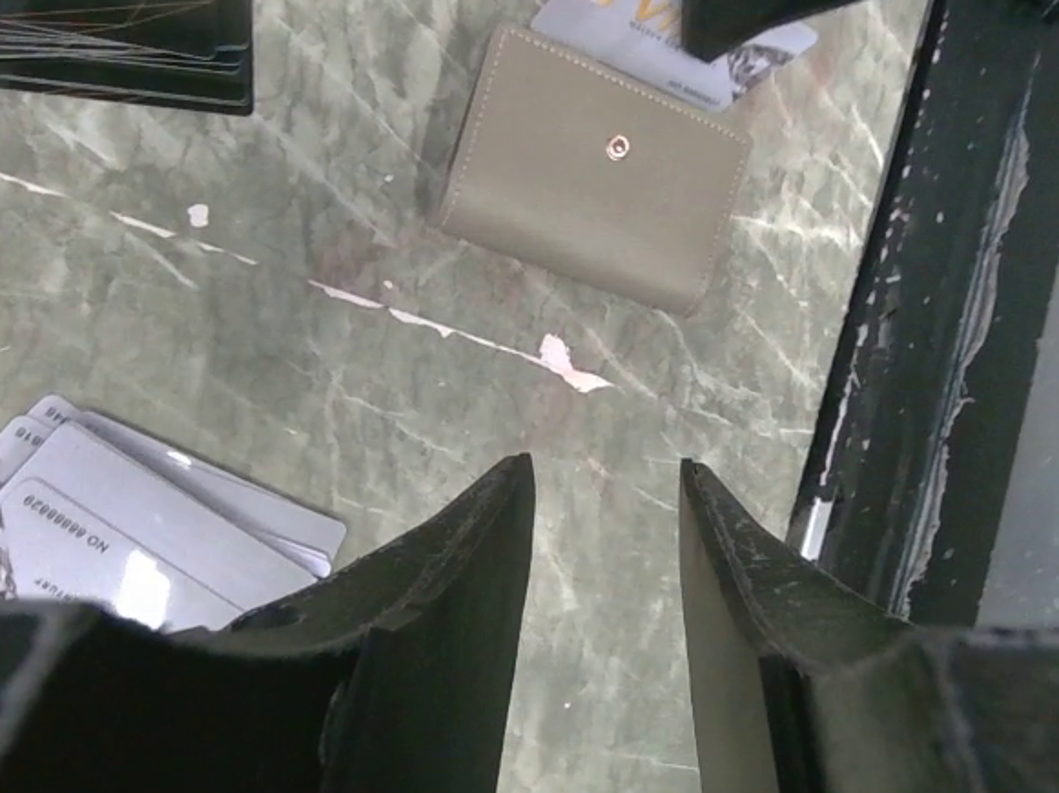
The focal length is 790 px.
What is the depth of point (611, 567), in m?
0.314
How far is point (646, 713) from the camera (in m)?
0.323
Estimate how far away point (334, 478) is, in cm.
26.7
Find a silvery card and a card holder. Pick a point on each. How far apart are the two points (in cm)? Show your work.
Silvery card: at (609, 15), depth ~ 26.8 cm
Card holder: at (593, 179), depth ~ 27.9 cm
Gap in the image plane ~ 5.4 cm
Depth gap = 27.9 - 26.8 = 1.1 cm
Straight-line distance = sqrt(gap in the image plane**2 + depth gap**2) = sqrt(5.4**2 + 1.1**2) = 5.5 cm
